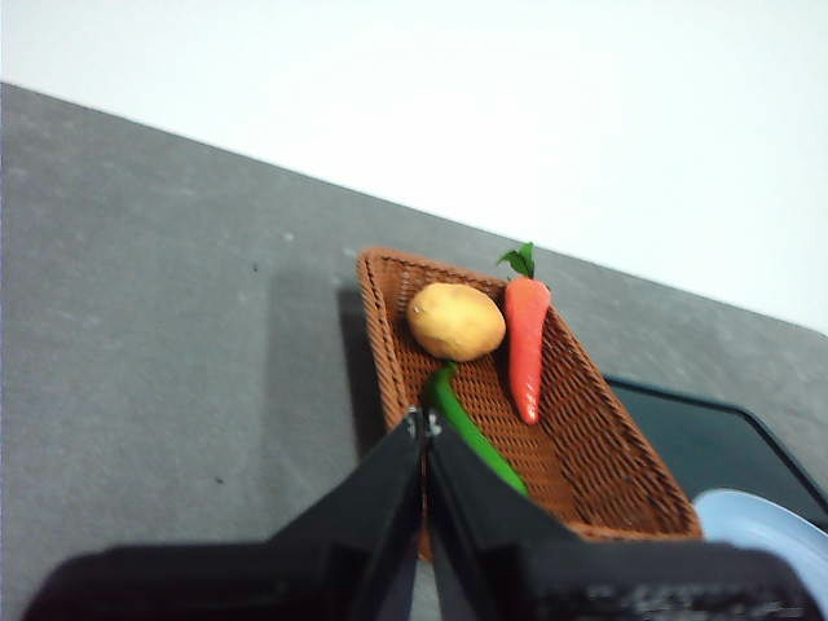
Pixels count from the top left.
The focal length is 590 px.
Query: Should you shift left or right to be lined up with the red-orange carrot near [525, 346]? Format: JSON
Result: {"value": "right"}
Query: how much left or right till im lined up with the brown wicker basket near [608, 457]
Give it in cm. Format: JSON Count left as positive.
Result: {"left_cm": -12.8}
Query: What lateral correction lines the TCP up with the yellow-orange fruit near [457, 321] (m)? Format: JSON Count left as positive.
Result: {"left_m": -0.026}
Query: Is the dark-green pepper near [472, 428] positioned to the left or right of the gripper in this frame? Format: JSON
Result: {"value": "right"}
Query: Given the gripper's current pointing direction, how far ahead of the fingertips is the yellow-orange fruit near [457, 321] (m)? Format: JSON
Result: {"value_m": 0.307}
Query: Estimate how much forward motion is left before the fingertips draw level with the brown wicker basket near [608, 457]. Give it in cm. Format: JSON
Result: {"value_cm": 23.2}
